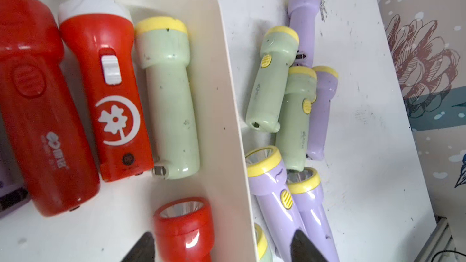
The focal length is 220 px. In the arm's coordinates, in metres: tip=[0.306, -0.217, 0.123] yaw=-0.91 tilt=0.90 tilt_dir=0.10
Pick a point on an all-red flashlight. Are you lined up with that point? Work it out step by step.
All-red flashlight: pixel (183, 219)
Going straight down, the gripper lands at: (163, 215)
Error right in the picture ≈ 0.010 m
Error up in the picture ≈ -0.002 m
Picture right, in the arm's axes = (cos(yaw), sin(yaw)) = (cos(-0.91), sin(-0.91)) = (0.614, -0.790)
Picture up, in the arm's axes = (-sin(yaw), cos(yaw)) = (0.790, 0.614)
Move = error right × picture right + error up × picture up = 0.010 × (0.614, -0.790) + (-0.002) × (0.790, 0.614) = (0.005, -0.009) m
New position = tip + move = (0.306, -0.217) + (0.005, -0.009) = (0.311, -0.226) m
Distance to move = √(0.005² + (-0.009)²) = 0.010 m
Lined up (within 0.02 m)? 0.010 < 0.02, so yes
